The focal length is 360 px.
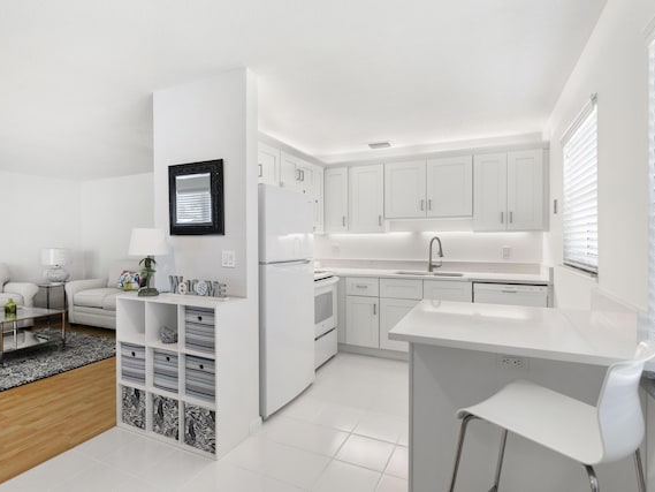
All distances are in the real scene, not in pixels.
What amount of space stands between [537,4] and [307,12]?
3.71ft

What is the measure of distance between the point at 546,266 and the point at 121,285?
5.53 m

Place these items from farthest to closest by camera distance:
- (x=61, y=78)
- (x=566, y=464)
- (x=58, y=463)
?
(x=61, y=78) > (x=58, y=463) > (x=566, y=464)

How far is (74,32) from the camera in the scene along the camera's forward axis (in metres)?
1.95

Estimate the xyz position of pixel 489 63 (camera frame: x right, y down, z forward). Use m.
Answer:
(1.07, -1.20, 2.38)

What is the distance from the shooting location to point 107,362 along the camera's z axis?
12.1ft

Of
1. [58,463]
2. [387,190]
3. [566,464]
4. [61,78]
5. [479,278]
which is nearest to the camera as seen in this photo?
[566,464]

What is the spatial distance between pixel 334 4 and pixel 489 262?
10.9ft

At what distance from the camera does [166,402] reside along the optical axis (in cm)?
231

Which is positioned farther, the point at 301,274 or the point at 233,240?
the point at 301,274

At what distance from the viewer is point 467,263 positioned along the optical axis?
426 centimetres

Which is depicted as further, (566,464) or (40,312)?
(40,312)

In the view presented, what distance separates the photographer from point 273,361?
8.59 ft

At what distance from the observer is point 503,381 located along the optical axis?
5.00ft

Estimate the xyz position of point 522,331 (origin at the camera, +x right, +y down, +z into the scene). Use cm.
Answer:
(77, 34, 144)

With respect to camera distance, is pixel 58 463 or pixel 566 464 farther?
pixel 58 463

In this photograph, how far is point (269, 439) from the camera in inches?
91.9

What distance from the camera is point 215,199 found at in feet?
8.04

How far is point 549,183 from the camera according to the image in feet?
11.9

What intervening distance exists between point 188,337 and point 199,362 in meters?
0.17

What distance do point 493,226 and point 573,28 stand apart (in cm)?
219

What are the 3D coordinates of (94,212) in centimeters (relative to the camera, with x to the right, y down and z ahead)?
(-414, -59, 632)

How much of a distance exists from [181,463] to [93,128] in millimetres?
3259
